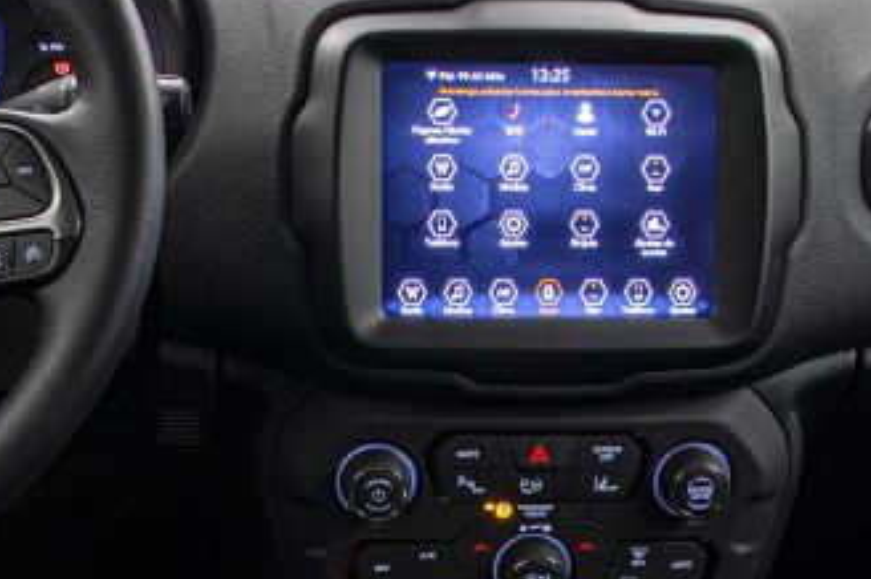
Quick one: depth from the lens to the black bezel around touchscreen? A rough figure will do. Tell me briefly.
Roughly 117cm from the viewpoint.

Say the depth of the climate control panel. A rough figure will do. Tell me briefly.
Somewhere near 126cm.

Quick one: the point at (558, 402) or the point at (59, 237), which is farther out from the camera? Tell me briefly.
The point at (558, 402), I'd say.

